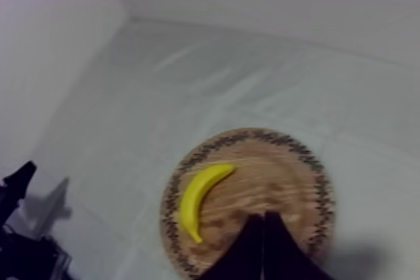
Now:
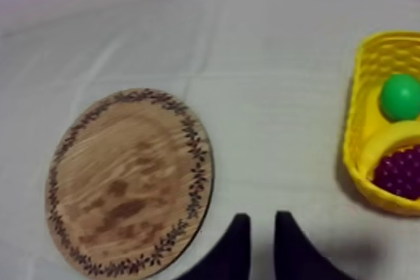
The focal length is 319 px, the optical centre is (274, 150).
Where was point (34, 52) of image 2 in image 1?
[169, 48]
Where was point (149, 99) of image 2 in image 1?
[288, 146]
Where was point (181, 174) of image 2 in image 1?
[304, 224]
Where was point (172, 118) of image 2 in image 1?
[307, 172]
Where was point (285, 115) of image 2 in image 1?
[402, 199]
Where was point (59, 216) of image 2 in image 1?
[174, 222]
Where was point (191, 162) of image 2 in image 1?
[316, 218]
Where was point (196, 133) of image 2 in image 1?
[326, 193]
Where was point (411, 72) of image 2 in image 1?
out of view
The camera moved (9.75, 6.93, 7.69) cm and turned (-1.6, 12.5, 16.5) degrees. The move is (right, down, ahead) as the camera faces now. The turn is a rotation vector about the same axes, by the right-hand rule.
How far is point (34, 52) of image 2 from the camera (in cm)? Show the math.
Same point in image 1: (169, 48)
Lens distortion: too large to triangulate
Estimated depth ≈ 58.0 cm
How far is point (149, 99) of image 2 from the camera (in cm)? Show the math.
Same point in image 1: (288, 146)
Lens distortion: too large to triangulate
Estimated depth ≈ 47.0 cm
